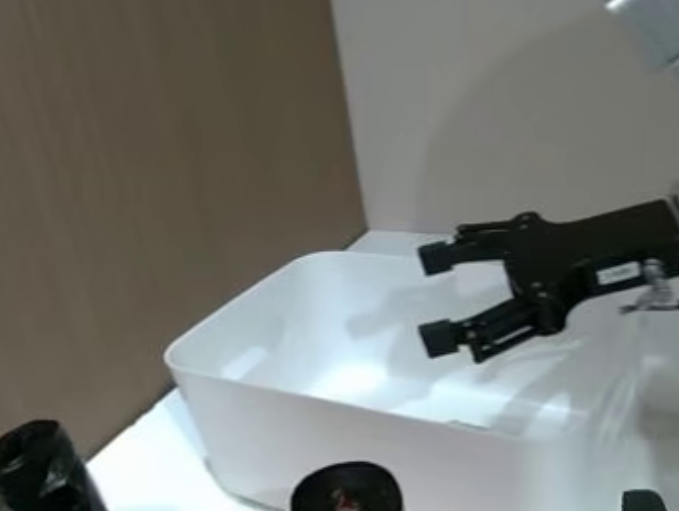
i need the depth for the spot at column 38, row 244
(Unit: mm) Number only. 600
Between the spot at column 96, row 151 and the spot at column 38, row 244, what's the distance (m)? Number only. 0.089
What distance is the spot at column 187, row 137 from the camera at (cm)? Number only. 72.4
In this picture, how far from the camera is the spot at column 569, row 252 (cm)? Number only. 41.3
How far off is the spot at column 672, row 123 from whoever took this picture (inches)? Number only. 30.2
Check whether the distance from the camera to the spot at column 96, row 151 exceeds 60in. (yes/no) No.
